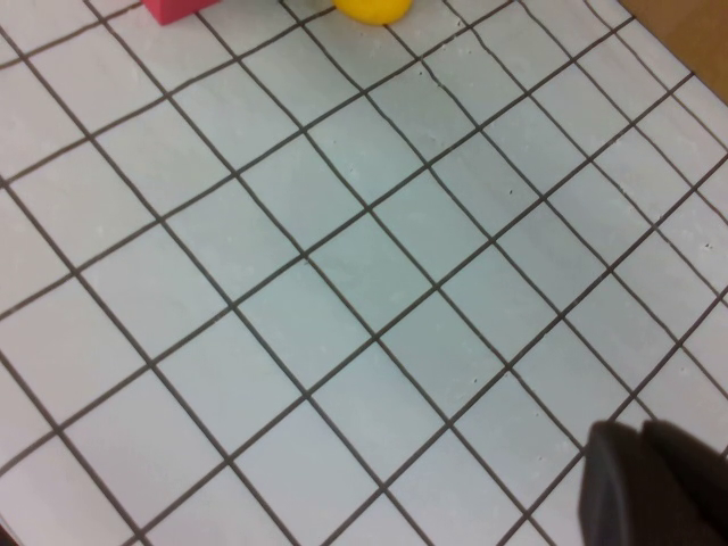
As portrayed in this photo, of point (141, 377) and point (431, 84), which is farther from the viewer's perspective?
point (431, 84)

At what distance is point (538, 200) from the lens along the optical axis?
0.35 metres

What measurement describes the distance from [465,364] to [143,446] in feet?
0.45

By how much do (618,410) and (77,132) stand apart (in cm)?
26.9

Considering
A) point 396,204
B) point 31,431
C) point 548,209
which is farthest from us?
point 548,209

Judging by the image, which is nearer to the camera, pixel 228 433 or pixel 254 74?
pixel 228 433

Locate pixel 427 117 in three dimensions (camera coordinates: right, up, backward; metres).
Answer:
(0.033, 0.086, -0.347)

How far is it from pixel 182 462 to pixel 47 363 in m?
0.06

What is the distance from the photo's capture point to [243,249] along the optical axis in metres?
0.30

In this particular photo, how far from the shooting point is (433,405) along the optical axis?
0.972 ft

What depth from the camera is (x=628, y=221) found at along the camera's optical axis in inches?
14.10

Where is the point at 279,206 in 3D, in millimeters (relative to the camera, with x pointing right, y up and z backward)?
(-37, 37, -309)

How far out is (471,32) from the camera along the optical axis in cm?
37.4

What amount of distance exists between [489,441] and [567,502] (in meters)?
0.04

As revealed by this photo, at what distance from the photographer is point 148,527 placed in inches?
9.90

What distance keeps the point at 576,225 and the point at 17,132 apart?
26.0cm

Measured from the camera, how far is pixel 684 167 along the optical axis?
381 millimetres

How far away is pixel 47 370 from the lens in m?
0.26

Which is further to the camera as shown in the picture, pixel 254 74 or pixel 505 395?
pixel 254 74

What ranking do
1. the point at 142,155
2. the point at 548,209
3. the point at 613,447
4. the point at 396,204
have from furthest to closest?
the point at 548,209 > the point at 396,204 > the point at 142,155 > the point at 613,447

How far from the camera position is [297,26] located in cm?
34.5

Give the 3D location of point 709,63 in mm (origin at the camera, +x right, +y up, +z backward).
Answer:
(198, 129, -397)

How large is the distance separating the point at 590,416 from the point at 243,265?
0.555 ft
